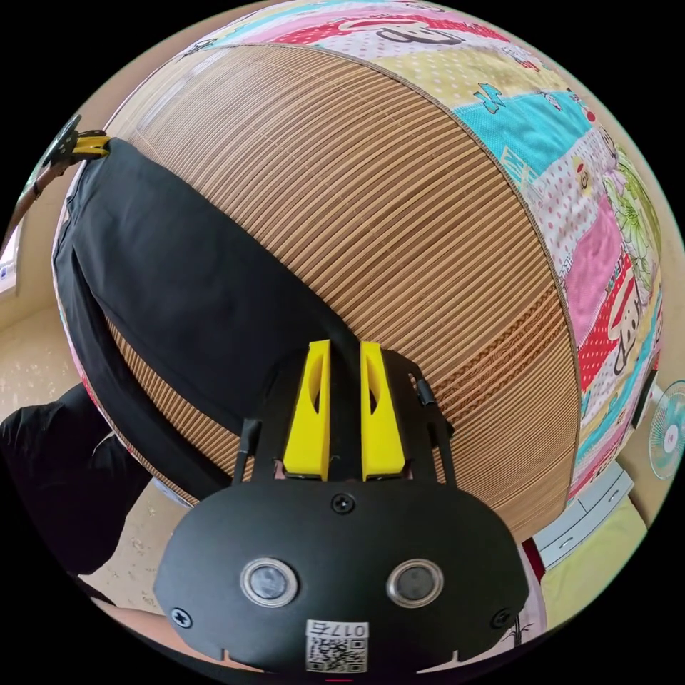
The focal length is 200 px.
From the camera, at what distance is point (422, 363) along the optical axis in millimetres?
193

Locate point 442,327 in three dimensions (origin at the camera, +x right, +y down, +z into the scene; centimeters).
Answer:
(9.6, -2.3, 17.9)

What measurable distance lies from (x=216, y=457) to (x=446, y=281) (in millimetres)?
405

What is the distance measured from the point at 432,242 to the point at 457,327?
8.4cm

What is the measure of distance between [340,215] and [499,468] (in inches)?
16.93

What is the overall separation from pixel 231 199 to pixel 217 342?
0.492 ft

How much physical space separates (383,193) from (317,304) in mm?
118

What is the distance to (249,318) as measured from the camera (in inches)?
7.19

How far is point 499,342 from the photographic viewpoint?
18.0cm

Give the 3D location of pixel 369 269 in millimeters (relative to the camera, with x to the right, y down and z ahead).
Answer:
(22, -71, 165)

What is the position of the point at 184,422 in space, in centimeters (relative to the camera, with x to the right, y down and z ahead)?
(-25.3, 11.5, 24.5)

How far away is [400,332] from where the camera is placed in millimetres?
183

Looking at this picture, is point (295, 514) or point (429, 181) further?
point (429, 181)

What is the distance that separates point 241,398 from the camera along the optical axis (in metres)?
0.215

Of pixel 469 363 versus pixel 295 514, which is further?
pixel 469 363

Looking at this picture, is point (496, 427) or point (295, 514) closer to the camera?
point (295, 514)

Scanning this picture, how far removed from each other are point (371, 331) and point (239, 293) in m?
0.133

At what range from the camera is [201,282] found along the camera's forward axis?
17.2cm

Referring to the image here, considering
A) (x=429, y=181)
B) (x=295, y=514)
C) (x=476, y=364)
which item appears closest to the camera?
(x=295, y=514)

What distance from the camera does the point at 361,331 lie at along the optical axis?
0.603ft

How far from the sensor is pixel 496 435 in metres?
0.220

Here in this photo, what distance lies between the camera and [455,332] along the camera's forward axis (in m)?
0.180

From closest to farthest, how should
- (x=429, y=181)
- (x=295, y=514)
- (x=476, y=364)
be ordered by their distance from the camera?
1. (x=295, y=514)
2. (x=429, y=181)
3. (x=476, y=364)
